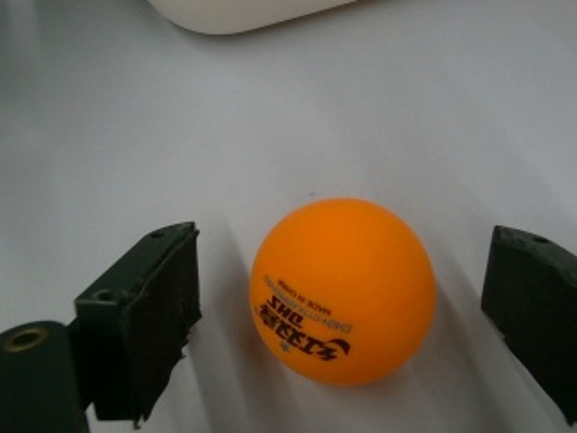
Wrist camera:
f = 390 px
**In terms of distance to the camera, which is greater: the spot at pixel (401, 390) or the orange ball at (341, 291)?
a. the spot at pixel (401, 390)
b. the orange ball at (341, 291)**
a. the spot at pixel (401, 390)

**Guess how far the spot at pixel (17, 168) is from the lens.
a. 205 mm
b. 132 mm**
b. 132 mm

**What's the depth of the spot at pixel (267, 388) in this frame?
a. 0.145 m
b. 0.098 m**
b. 0.098 m

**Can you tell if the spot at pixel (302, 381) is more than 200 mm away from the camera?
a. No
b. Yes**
a. No

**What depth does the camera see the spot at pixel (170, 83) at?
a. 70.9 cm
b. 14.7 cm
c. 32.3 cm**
b. 14.7 cm

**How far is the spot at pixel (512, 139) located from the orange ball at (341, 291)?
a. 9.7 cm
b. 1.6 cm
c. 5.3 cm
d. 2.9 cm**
a. 9.7 cm

